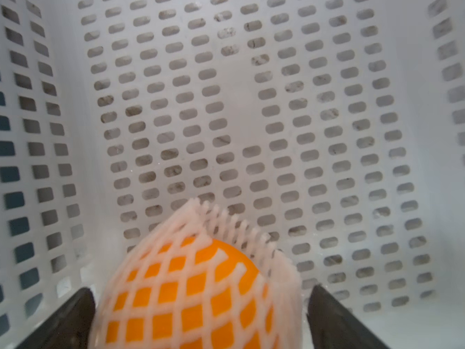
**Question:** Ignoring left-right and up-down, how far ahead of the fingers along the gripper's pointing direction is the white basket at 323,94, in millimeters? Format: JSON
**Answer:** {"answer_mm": 76}

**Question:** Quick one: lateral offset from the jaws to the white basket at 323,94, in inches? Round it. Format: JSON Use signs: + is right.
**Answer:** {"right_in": 3}

